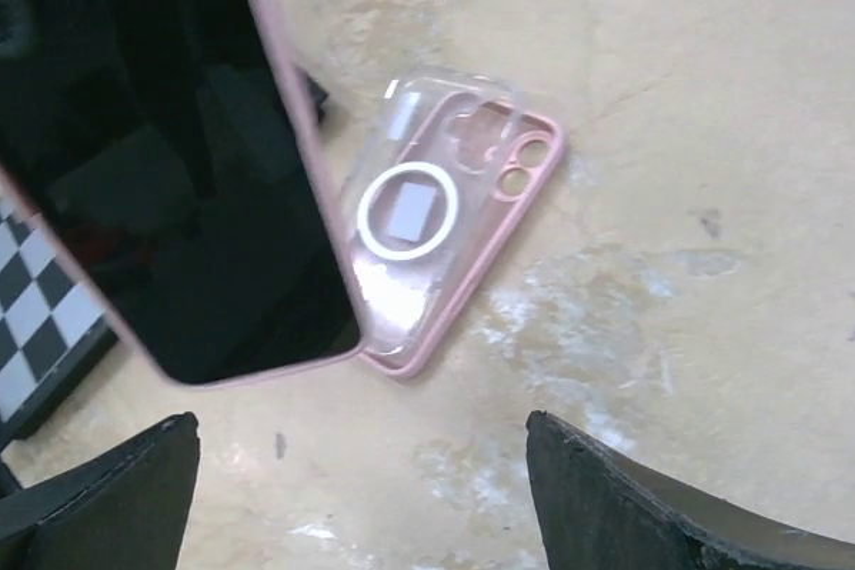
**Question:** Advance the TCP 3.3 cm along its approach direction: would it remain short of the pink phone case at 283,72?
**Answer:** yep

**Question:** Which way should the end effector shift to line up with the pink phone case at 283,72, left or right?
**Answer:** left

